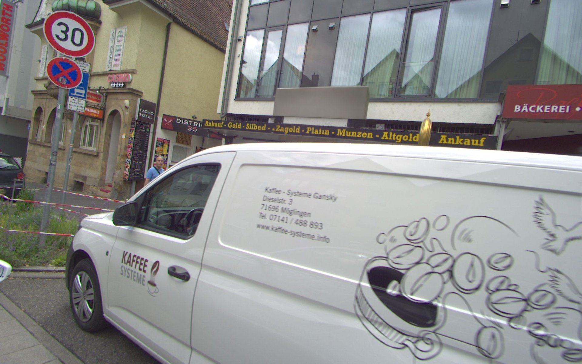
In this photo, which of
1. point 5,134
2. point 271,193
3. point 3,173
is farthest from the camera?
point 5,134

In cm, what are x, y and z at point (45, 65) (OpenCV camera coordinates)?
(-322, -156, 389)

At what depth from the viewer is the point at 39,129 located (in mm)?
15976

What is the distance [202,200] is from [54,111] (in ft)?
57.2

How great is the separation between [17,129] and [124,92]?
624 inches

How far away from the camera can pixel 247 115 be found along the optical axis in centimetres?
1162

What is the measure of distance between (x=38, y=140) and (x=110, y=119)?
7.26m

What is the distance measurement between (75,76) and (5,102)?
18.8 meters

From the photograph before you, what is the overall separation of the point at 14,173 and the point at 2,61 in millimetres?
14173

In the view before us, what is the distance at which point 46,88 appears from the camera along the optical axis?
43.0 feet

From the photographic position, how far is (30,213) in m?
6.10

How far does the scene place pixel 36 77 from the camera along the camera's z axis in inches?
717

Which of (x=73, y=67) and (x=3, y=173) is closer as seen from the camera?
(x=73, y=67)

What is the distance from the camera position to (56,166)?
1422 centimetres

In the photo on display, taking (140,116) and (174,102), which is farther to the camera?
(174,102)

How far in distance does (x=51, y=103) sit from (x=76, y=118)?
2792 mm

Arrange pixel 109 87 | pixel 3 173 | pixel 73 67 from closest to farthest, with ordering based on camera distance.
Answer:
pixel 73 67
pixel 3 173
pixel 109 87

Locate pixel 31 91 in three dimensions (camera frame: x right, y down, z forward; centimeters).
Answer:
(-1579, -575, 1810)

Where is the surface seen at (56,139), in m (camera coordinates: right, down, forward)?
(-11.75, -2.42, 14.92)

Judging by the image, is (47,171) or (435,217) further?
(47,171)

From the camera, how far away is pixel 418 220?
4.68 feet

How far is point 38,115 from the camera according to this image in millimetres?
15813

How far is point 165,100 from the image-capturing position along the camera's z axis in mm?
12506
